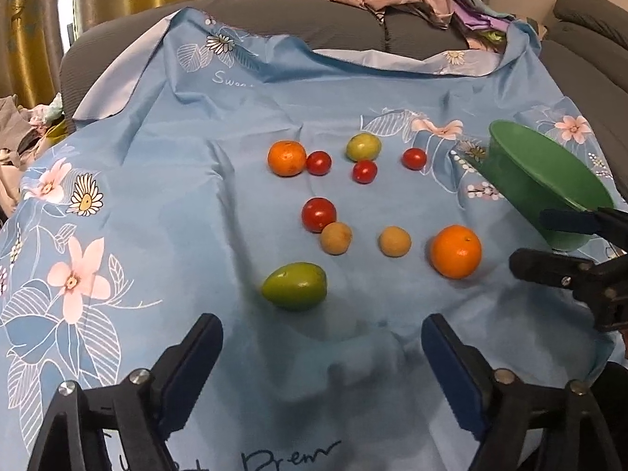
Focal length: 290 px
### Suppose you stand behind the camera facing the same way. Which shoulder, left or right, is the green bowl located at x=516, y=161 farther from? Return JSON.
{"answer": "left"}

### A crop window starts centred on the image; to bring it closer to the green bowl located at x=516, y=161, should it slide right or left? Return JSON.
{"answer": "right"}

